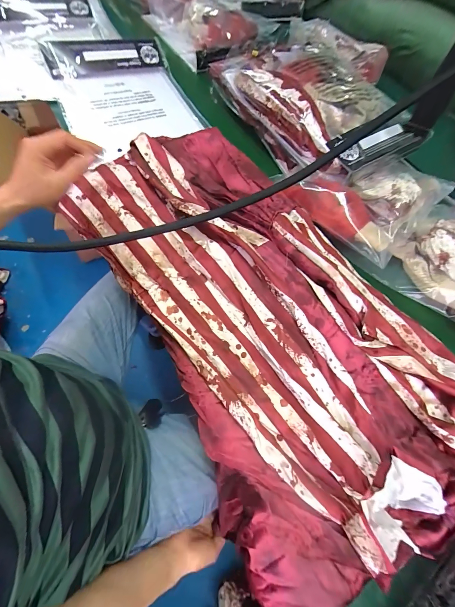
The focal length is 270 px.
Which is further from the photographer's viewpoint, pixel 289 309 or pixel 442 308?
pixel 442 308

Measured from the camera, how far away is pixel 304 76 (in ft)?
1.816

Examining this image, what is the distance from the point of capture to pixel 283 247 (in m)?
0.445

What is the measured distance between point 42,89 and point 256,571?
40.44 inches

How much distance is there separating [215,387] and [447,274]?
18.06 inches

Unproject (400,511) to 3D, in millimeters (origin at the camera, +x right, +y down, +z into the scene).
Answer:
(214, 256, 327)

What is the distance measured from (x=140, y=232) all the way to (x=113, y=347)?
1.592 ft

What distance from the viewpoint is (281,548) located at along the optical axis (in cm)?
29.5

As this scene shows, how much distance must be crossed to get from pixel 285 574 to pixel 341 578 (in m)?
0.058

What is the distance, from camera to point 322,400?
37.4 cm

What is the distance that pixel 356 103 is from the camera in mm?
542

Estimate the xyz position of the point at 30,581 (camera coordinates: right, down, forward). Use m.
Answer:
(-0.167, 0.235, 0.225)

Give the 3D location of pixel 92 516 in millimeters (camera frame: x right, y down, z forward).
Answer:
(-160, 253, 316)

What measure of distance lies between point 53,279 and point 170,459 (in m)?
1.184

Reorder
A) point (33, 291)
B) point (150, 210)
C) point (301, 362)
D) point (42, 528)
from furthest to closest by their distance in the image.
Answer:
point (33, 291)
point (150, 210)
point (301, 362)
point (42, 528)

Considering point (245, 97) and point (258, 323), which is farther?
point (245, 97)

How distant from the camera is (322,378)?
0.383 m

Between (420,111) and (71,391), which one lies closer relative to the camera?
(420,111)

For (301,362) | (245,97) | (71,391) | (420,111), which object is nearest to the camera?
(420,111)

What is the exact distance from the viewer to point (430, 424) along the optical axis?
1.197 ft

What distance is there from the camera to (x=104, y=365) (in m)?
0.548

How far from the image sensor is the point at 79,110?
65.9 centimetres

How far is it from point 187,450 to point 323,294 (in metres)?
0.367
